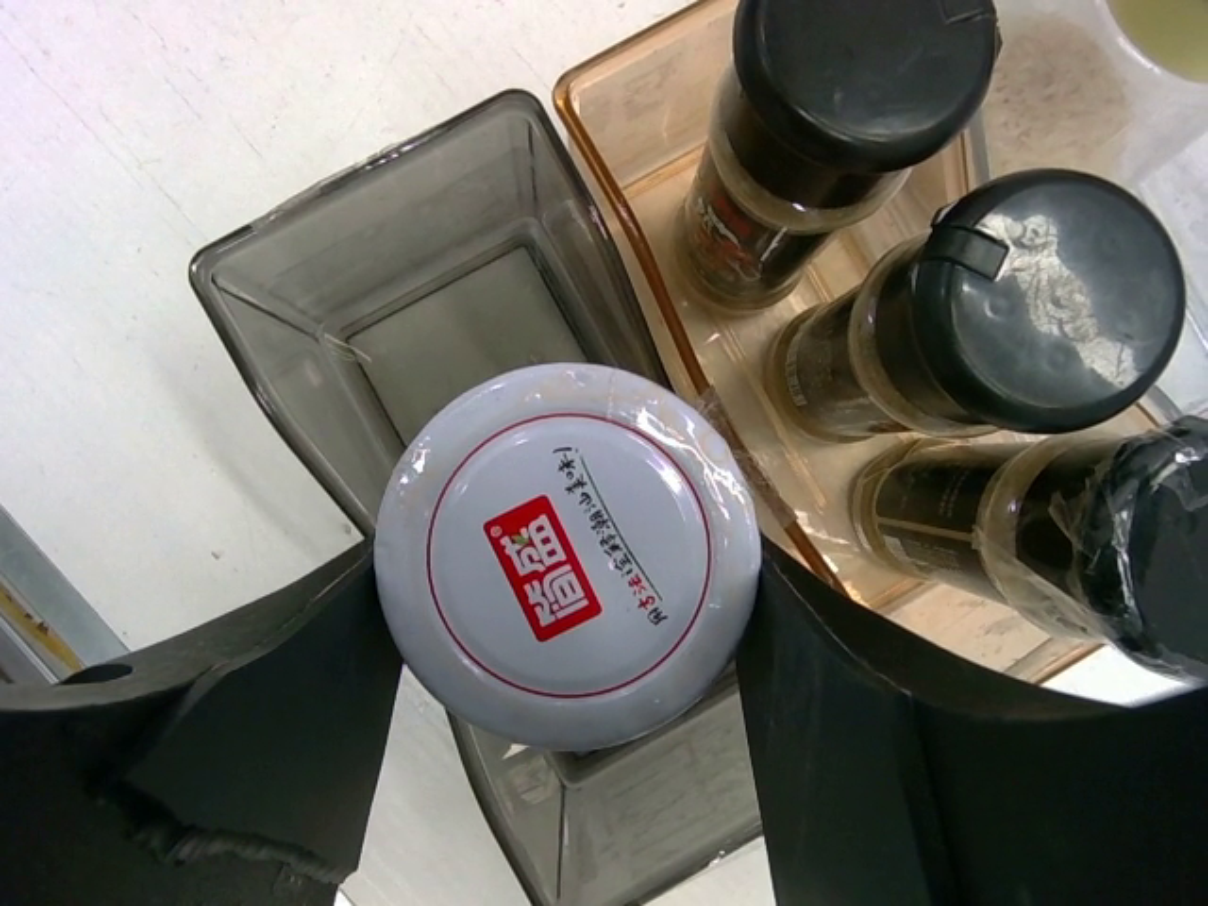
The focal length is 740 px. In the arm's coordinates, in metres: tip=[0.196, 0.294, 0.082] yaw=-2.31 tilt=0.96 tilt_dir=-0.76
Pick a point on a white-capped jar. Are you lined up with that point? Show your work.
White-capped jar: at (569, 557)
Where the gripper would land if lowered vertically: (573, 546)
Error right in the picture ≈ 0.000 m
Error up in the picture ≈ 0.000 m
Picture right, in the arm's axes = (cos(yaw), sin(yaw)) = (cos(-2.31), sin(-2.31)) = (-0.674, -0.739)
Picture up, in the arm's axes = (-sin(yaw), cos(yaw)) = (0.739, -0.674)
Move = error right × picture right + error up × picture up = 0.000 × (-0.674, -0.739) + 0.000 × (0.739, -0.674) = (0.000, 0.000) m
Goal = tip + move = (0.196, 0.294) + (0.000, 0.000) = (0.196, 0.294) m
Distance to move = √(0.000² + 0.000²) = 0.000 m
Lined up (within 0.02 m)? 0.000 < 0.02, so yes
